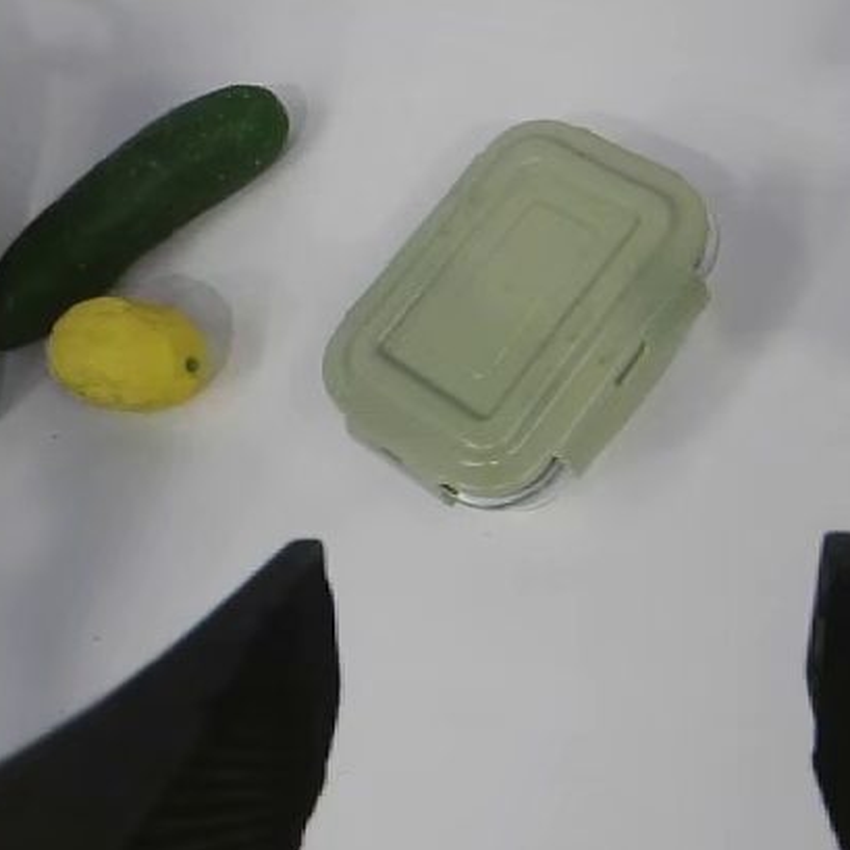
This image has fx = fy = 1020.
(1) Assuming x increases rightward, does the lemon @ 121,352 have a smaller x-coordinate than the image's centre pixel?
Solution: yes
(2) Using screen coordinates where y increases downward, is the dy needed to move a cursor from the lemon @ 121,352 to the cucumber @ 219,140 positive or negative?
Solution: negative
